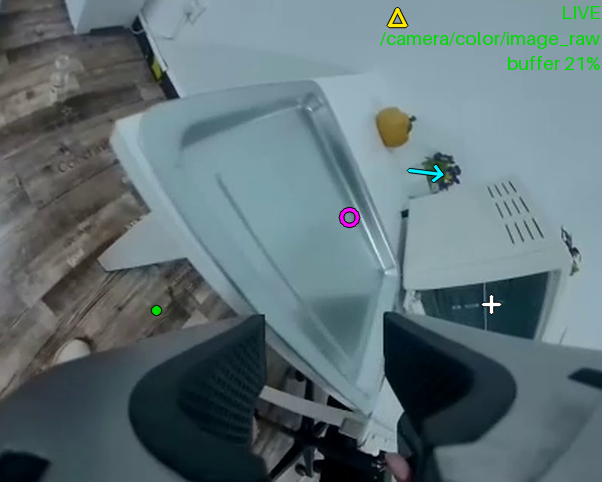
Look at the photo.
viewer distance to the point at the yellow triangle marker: 34.9 centimeters
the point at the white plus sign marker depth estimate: 49.6 centimeters
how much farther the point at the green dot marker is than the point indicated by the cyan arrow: 23.1 centimeters
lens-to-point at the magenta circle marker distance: 27.1 centimeters
